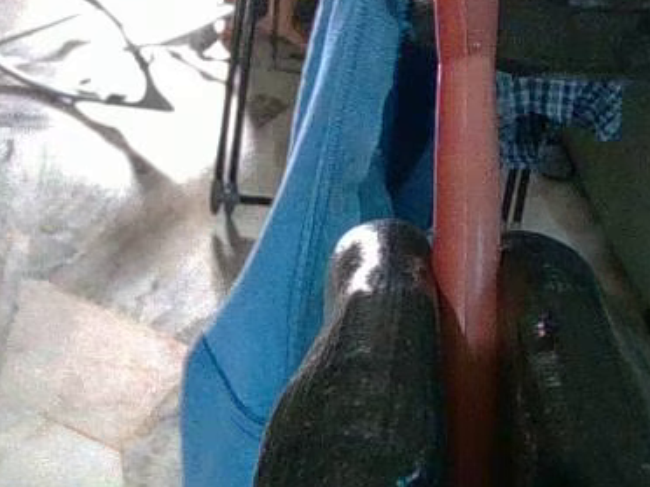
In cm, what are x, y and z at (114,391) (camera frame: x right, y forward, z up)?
(-28.3, 101.2, -20.2)

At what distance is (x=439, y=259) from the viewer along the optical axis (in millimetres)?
79

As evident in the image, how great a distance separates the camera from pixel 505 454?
66 mm

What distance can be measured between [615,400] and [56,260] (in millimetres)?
1237

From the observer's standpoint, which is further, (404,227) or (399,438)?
(404,227)

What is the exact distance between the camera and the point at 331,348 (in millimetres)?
68

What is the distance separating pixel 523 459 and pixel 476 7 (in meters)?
0.054

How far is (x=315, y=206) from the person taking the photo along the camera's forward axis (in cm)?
14.7

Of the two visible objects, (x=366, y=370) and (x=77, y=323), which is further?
(x=77, y=323)

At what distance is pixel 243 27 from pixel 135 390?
0.677 m

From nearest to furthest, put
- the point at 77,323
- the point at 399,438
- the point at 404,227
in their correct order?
1. the point at 399,438
2. the point at 404,227
3. the point at 77,323

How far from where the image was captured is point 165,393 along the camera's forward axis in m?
1.017

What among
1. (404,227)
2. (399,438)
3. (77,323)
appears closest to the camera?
(399,438)

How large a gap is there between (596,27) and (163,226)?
123.8 cm

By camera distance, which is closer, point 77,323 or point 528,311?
point 528,311

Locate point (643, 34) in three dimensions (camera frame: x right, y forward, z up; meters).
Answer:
(0.066, 0.139, 0.043)

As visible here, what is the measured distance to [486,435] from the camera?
71 millimetres

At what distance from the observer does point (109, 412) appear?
985 millimetres

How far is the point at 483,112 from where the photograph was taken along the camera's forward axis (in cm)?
8.3

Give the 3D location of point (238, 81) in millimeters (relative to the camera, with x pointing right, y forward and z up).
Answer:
(-158, 1347, 305)

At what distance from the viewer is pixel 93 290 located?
116.8 centimetres

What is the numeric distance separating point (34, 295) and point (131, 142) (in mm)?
499

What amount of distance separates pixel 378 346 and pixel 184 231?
4.205 ft
